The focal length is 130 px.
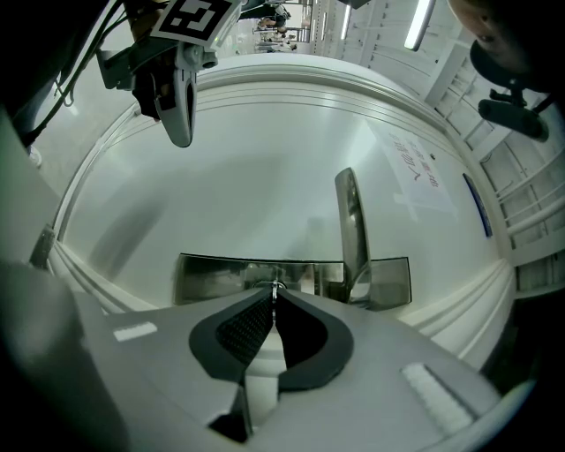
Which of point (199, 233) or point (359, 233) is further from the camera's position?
point (199, 233)

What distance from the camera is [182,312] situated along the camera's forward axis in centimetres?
6.1

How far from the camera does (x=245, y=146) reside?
23.7 centimetres

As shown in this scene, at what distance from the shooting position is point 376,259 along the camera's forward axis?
16.0cm

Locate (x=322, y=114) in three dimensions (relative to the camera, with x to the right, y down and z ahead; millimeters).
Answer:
(113, -299, 296)

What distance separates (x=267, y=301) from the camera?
0.320ft

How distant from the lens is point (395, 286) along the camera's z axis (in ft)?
0.470

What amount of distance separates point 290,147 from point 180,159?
0.231m

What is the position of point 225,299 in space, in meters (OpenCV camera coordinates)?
(-0.040, 0.055, 0.084)

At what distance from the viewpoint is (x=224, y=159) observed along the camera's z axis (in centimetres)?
22.4

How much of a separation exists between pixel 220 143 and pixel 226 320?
11.92 inches

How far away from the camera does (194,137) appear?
0.256m

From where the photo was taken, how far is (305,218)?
0.598 feet

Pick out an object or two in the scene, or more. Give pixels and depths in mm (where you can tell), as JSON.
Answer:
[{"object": "thin key", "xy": [274, 288]}, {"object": "lock plate", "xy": [222, 279], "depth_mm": 148}, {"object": "lever handle", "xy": [350, 224], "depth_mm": 112}]

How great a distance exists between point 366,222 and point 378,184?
92 mm

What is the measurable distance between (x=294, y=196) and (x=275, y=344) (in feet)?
0.613

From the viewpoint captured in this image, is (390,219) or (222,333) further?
(390,219)

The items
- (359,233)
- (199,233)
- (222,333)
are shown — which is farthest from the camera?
(199,233)
